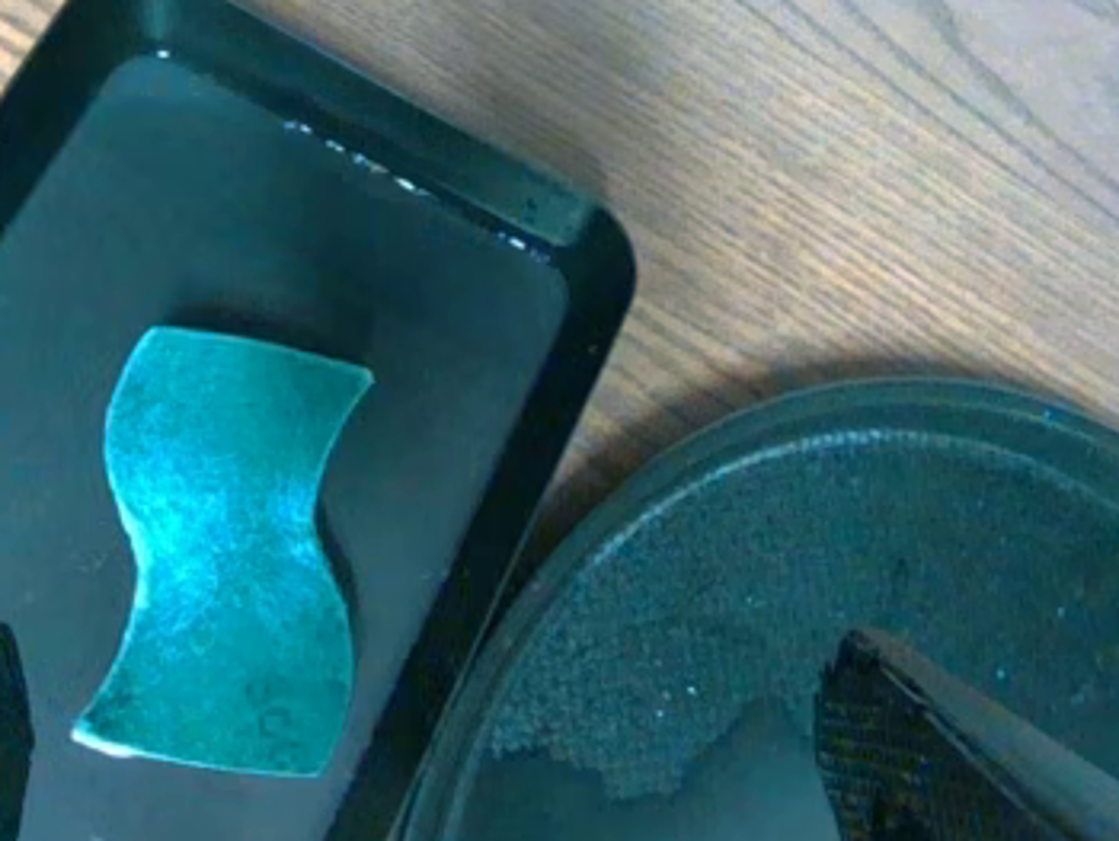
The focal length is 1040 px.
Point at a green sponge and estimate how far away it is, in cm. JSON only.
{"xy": [231, 679], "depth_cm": 27.4}
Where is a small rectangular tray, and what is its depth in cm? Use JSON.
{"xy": [203, 183], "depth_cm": 33.4}
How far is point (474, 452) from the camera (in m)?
0.332
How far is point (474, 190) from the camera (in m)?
0.339
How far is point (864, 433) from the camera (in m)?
0.356
